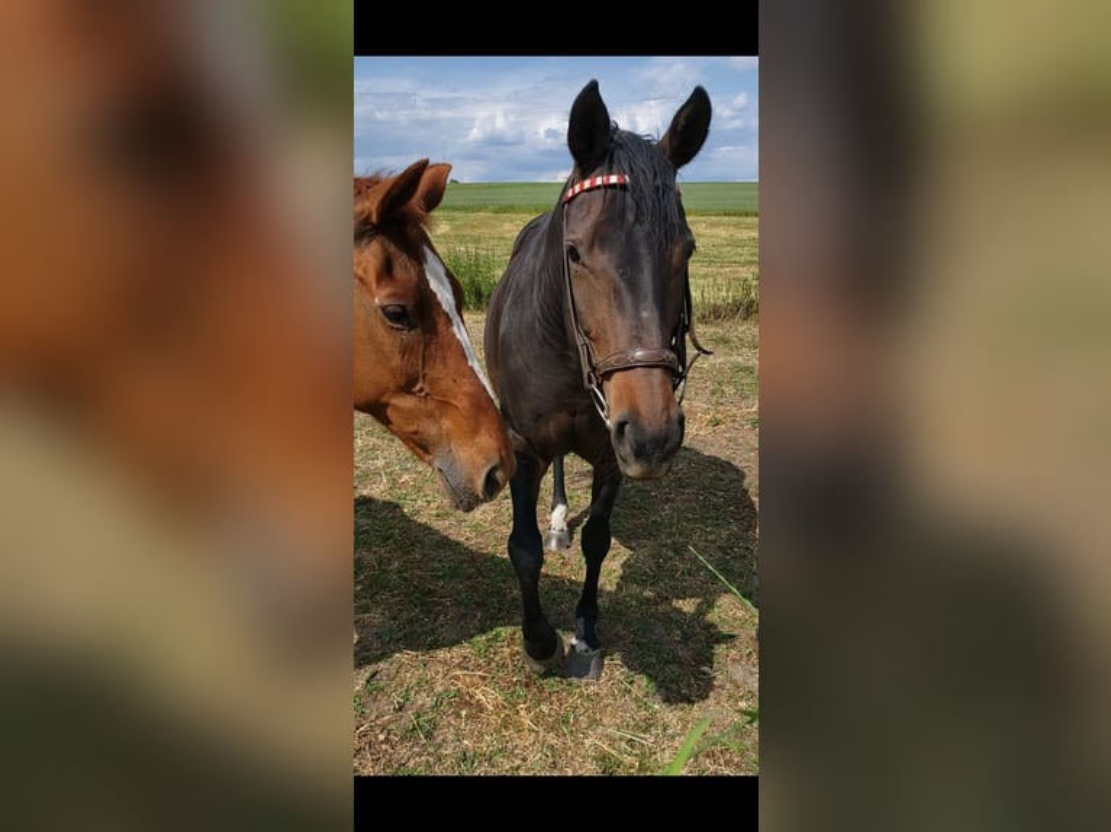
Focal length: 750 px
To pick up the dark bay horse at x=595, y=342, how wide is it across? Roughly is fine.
2 ft
